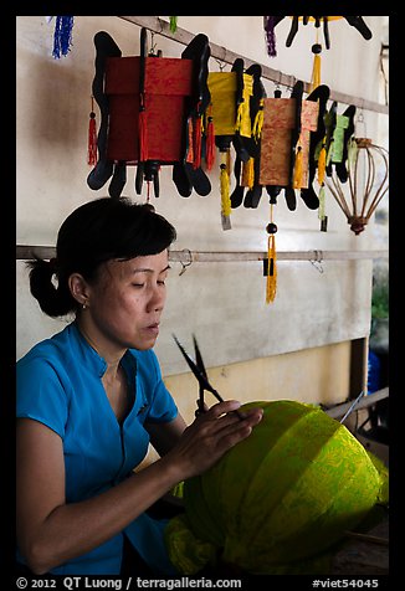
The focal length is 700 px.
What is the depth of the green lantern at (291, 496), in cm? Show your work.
Edge pixels: (182, 489), (388, 489)
True span ≈ 30.3 cm
Span in the image = 388 - 182 = 206 px
Distance from the camera = focal length · true span / span in the image = 700 · 30.3 / 206 = 103.0 cm
